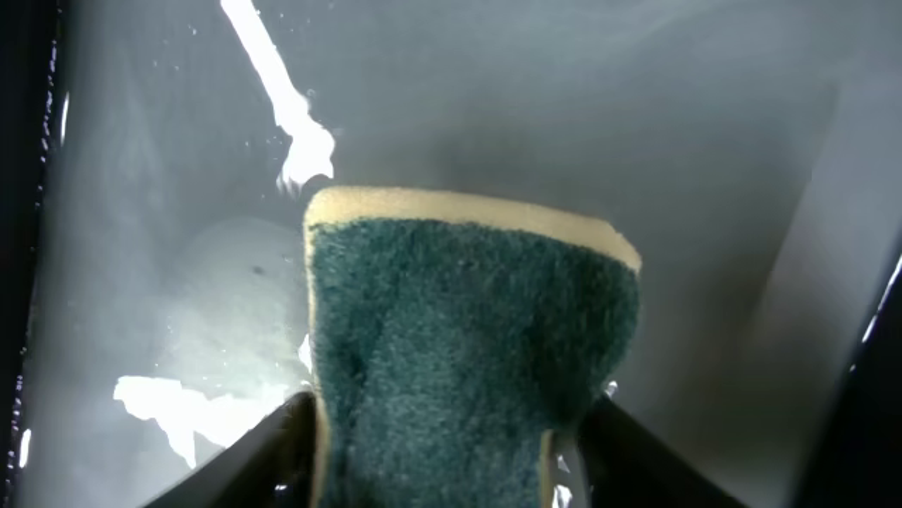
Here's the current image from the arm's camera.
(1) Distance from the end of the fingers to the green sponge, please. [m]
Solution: 0.040 m.
